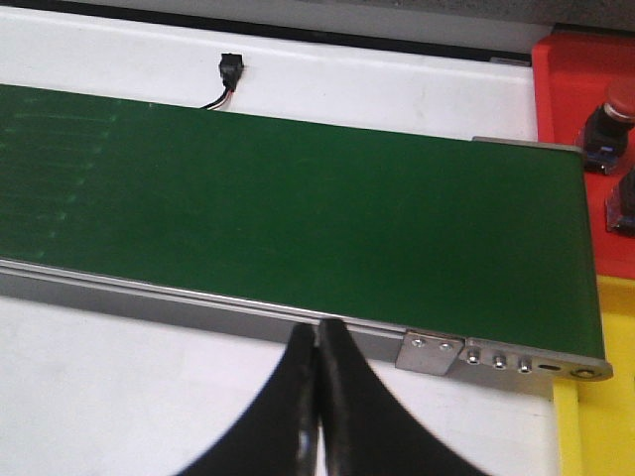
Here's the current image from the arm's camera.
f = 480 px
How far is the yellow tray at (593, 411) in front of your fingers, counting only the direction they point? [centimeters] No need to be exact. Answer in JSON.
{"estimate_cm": 16}

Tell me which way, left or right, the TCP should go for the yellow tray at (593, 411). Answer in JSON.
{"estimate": "right"}

